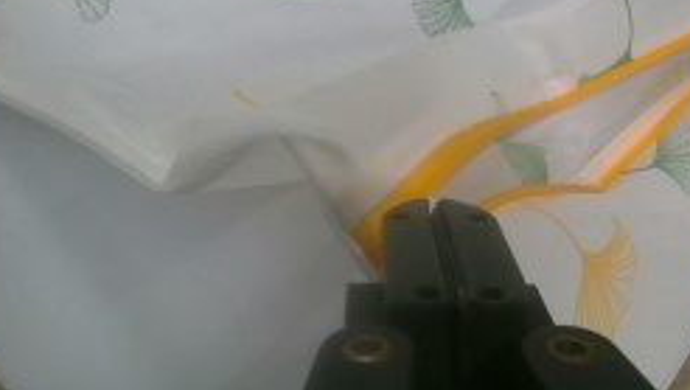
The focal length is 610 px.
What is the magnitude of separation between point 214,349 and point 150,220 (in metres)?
0.048

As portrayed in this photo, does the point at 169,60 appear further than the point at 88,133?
Yes

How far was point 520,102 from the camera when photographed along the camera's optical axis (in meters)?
0.275

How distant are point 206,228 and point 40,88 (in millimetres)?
69

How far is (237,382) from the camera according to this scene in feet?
0.675

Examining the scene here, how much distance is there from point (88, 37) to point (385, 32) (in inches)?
4.70

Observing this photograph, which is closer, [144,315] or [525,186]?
[144,315]

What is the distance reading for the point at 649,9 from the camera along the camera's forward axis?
0.336m

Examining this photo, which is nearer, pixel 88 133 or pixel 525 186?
pixel 88 133

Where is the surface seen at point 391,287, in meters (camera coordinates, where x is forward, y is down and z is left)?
(0.089, 0.014, -0.007)

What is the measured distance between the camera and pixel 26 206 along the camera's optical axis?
0.192 m

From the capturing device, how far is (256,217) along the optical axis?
0.222m

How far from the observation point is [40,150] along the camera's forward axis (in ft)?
0.646

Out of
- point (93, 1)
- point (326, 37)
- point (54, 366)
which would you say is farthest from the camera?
point (326, 37)

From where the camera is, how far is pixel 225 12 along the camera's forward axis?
23.6 centimetres

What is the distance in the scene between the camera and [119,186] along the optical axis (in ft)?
0.671

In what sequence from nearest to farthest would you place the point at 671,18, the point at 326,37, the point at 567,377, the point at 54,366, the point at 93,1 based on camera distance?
the point at 567,377
the point at 54,366
the point at 93,1
the point at 326,37
the point at 671,18

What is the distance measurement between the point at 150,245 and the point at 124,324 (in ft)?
0.086

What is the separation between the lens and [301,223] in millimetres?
229

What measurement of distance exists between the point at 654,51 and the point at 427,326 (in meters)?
0.309

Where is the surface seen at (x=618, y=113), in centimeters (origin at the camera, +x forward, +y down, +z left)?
(31.3, -4.3, -14.3)

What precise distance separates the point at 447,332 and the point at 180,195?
0.147m

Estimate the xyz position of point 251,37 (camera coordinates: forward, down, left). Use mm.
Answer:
(238, -60, 36)
